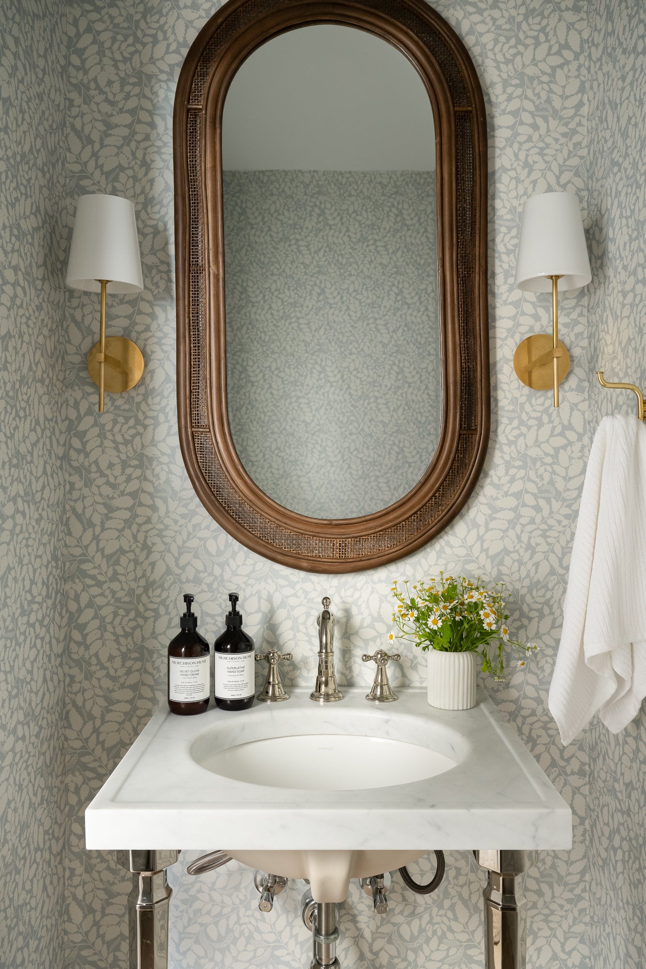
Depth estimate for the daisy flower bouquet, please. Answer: 5.4ft
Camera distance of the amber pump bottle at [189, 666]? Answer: 5.3ft
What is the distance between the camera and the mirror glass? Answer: 5.8ft
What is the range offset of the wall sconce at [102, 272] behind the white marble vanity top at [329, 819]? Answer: 1.1ft
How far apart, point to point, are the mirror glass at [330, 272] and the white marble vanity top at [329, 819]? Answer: 3.0ft
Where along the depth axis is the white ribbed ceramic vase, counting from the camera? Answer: 5.4ft
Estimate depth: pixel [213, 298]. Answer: 5.7ft
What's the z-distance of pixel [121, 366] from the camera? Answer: 5.8ft
